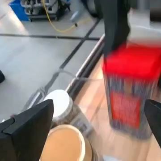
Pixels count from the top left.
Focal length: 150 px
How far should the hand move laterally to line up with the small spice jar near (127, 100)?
1.0 in right.

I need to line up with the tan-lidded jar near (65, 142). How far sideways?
1.4 in left.

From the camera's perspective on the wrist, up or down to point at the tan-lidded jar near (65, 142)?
Down.

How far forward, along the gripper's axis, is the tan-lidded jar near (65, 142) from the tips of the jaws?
About 1.5 in.

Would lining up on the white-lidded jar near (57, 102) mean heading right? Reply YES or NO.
NO.

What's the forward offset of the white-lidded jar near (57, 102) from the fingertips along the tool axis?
About 3.5 in.

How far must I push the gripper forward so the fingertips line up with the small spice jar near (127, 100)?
About 0.7 in.

